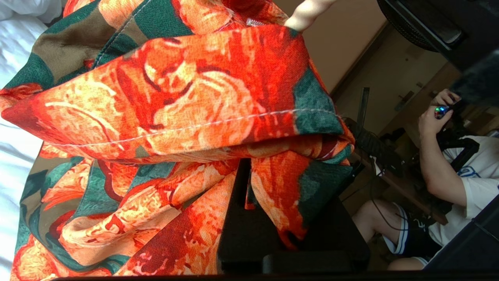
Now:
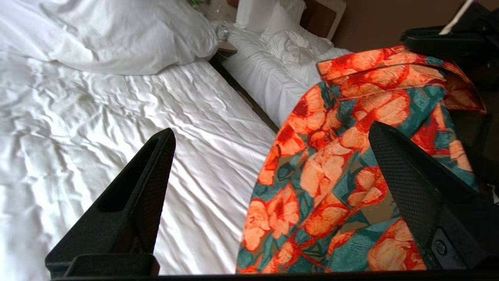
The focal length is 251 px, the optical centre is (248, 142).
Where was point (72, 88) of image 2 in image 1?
out of view
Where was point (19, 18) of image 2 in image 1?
out of view
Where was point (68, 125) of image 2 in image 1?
out of view
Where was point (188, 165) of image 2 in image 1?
out of view
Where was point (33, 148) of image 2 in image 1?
out of view
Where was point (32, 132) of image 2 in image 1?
out of view
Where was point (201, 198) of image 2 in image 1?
out of view
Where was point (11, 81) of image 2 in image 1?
out of view
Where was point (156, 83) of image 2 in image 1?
out of view
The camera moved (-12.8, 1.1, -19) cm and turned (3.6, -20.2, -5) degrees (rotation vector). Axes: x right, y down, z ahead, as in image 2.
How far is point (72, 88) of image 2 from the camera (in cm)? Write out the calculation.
In image 1: out of view, so can't triangulate
Estimated depth ≈ 71.8 cm
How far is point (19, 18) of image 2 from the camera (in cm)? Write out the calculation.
In image 1: out of view, so can't triangulate
Estimated depth ≈ 69.1 cm
